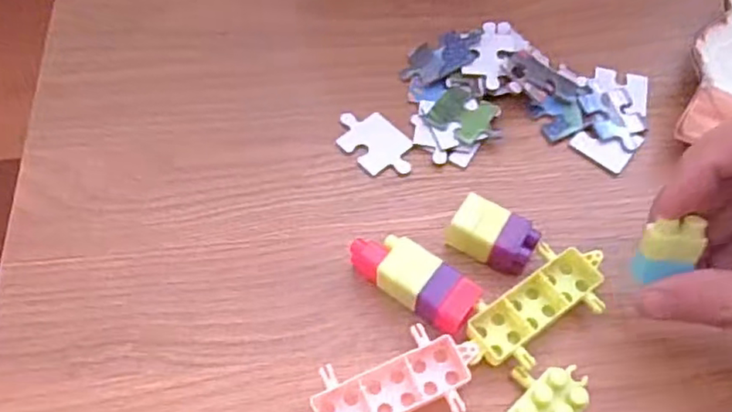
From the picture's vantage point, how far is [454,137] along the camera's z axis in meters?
0.289

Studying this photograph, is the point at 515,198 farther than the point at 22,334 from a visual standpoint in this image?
Yes

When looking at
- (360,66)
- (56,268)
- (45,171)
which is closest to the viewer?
(56,268)

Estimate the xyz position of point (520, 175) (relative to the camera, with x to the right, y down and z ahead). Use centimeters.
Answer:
(7.5, -1.4, 28.7)

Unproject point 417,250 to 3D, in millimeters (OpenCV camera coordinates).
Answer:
(21, 19, 243)

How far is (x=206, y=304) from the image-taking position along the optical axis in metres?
0.253

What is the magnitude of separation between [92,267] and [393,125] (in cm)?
15.3

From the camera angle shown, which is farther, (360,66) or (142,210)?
(360,66)

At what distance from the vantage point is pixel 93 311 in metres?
0.250

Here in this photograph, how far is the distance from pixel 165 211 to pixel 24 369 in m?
0.086

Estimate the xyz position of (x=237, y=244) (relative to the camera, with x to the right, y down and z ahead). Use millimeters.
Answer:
(-57, 17, 267)

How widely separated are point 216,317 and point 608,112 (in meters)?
0.215

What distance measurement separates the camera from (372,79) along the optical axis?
31.8 centimetres

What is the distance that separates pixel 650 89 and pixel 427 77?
117mm

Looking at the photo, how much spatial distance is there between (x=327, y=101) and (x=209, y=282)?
0.112 m

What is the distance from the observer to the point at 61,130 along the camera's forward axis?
298mm

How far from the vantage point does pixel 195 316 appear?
0.823ft

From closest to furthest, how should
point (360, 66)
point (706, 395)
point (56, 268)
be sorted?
point (706, 395), point (56, 268), point (360, 66)

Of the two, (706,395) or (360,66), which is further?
(360,66)

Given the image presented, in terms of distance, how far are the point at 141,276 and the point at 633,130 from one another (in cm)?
24.3

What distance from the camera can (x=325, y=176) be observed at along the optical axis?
0.286 meters

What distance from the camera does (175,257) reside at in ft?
0.869

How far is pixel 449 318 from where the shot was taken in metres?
0.230
